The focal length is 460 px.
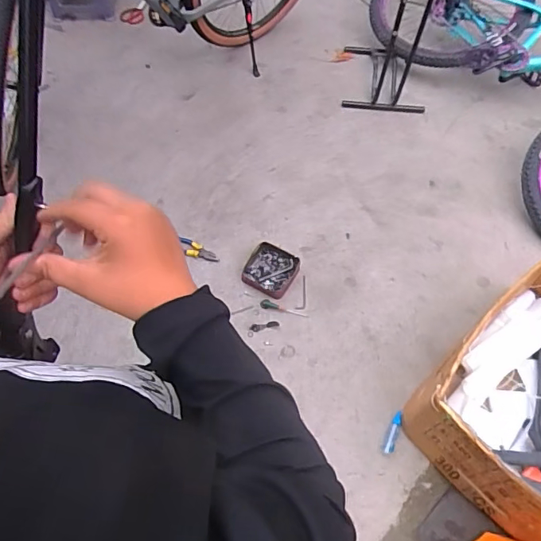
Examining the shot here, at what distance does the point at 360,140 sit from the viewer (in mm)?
1831

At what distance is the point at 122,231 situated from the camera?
31.1cm

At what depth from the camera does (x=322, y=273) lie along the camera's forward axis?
60.18 inches

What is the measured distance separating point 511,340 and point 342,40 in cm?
146.8

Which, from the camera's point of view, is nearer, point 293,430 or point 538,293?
point 293,430

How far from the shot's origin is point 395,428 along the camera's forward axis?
128.8 cm

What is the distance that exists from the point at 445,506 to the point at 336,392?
0.399 metres

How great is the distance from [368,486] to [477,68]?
1.523 m

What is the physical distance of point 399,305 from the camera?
1.470 metres

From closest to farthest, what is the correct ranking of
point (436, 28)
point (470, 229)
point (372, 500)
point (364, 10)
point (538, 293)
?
1. point (372, 500)
2. point (538, 293)
3. point (470, 229)
4. point (436, 28)
5. point (364, 10)

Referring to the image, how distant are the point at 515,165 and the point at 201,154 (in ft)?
3.848

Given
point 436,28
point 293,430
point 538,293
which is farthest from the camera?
point 436,28

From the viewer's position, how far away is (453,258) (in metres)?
1.566

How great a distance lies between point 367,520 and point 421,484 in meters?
0.180

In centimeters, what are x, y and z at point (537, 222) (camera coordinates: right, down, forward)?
(92.0, -16.6, 159.7)

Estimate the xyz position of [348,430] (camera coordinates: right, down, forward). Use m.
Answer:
(0.221, 0.450, 1.306)

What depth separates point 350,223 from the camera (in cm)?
162.0

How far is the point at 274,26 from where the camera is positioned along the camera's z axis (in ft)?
6.874

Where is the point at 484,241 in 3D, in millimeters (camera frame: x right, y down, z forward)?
(735, -100, 1594)

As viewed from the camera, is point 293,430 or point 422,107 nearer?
point 293,430

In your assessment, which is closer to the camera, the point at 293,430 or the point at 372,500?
the point at 293,430

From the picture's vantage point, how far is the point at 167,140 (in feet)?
5.899

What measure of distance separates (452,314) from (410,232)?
33.3 centimetres
